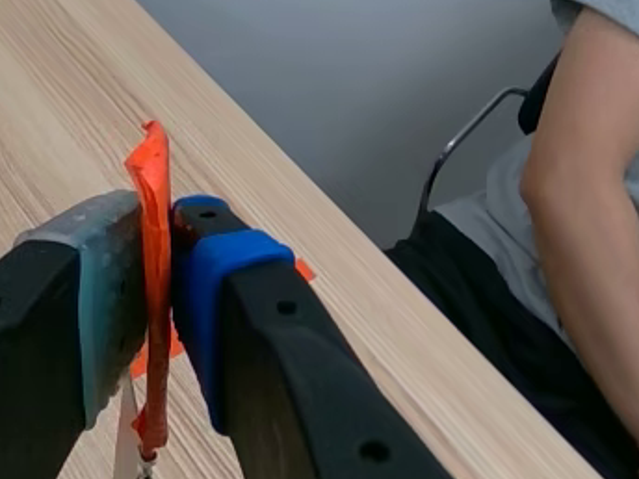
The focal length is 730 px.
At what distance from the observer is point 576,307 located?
0.707m

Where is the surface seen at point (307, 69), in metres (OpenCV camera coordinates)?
(-0.018, -0.239, 1.016)

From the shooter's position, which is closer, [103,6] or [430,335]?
[430,335]

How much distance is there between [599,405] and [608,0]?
15.22 inches

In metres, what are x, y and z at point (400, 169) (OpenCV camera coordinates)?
(0.124, -0.110, 1.163)

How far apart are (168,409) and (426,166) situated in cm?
78.6

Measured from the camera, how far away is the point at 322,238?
574 mm

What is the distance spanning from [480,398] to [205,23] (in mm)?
644

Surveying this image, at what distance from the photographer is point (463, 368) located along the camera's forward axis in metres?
0.538

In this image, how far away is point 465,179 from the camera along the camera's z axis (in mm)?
1108

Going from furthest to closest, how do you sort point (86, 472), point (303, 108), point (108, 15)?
point (303, 108)
point (108, 15)
point (86, 472)

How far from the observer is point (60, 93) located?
0.583m

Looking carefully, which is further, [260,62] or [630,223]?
[260,62]

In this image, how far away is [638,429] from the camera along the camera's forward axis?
2.268ft

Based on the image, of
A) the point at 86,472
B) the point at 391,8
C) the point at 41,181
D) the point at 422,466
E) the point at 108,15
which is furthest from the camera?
the point at 391,8

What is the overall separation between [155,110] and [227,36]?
40.5 cm

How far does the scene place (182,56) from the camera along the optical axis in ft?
2.166

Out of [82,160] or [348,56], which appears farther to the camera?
[348,56]

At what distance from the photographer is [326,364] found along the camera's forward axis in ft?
0.259

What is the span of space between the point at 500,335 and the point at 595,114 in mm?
232

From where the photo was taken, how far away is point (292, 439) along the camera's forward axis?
0.241 ft

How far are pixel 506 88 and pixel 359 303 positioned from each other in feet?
1.989

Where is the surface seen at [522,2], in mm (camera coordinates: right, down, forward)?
(256, -301, 943)
